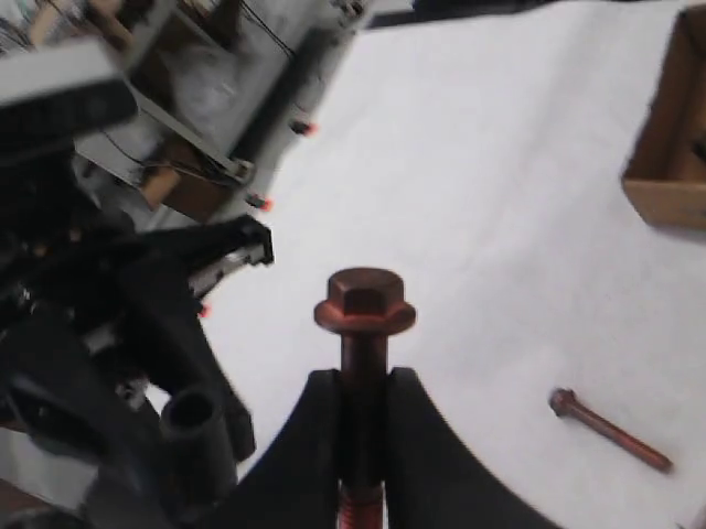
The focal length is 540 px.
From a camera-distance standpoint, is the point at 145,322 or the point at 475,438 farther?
the point at 475,438

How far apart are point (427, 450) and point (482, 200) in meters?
0.492

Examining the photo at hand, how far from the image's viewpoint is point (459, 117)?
66.3 cm

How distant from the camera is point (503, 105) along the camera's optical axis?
24.09 inches

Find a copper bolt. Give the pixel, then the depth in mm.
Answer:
(365,320), 99 mm

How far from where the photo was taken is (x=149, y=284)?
0.526 ft

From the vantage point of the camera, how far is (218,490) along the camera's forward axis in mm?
140

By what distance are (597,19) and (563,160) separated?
0.593ft

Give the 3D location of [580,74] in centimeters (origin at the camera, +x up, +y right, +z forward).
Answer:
(16.8, 22.3, 54.9)

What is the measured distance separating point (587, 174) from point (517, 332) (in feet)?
0.505

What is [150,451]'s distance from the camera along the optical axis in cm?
13.4

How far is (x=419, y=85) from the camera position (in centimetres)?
77.2

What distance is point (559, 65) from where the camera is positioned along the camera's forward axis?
578mm

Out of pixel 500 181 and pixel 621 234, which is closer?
pixel 621 234

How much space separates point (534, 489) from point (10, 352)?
34.0 centimetres

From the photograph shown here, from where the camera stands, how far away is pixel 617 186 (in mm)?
452

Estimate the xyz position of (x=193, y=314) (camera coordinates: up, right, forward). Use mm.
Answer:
(-21, -47, 156)

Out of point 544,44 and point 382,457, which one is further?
point 544,44
